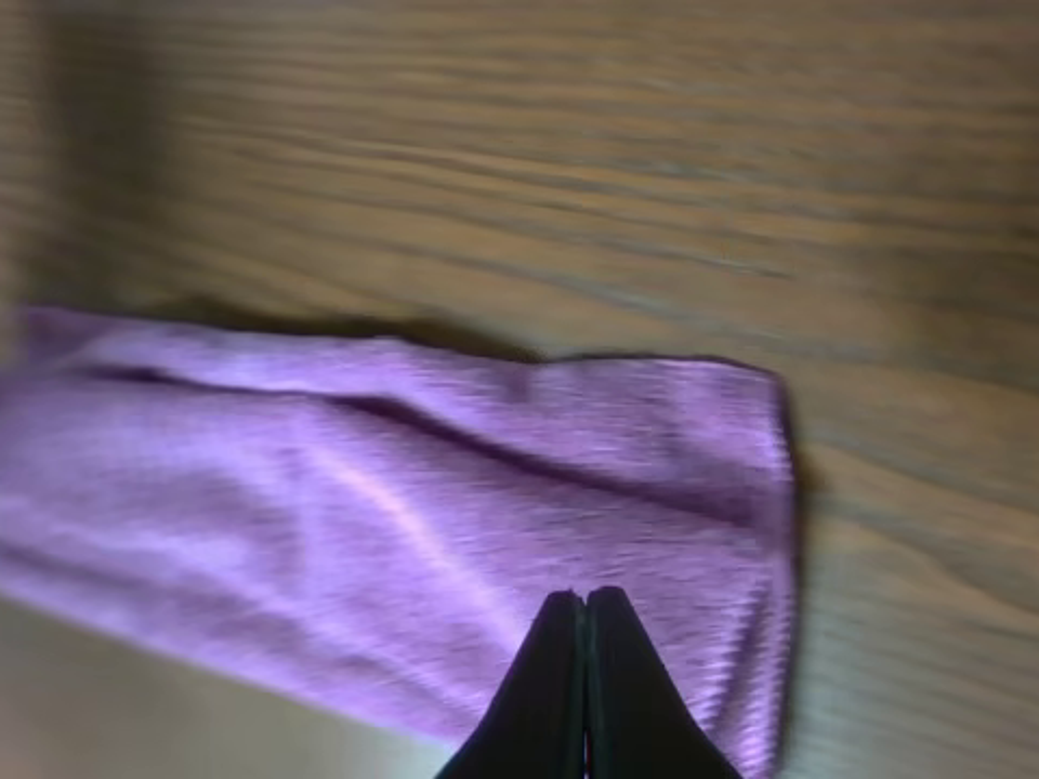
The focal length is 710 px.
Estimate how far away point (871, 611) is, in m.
0.165
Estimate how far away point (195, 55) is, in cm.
23.6
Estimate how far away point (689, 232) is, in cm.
17.5
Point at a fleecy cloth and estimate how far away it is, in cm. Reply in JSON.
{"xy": [306, 509], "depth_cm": 21.7}
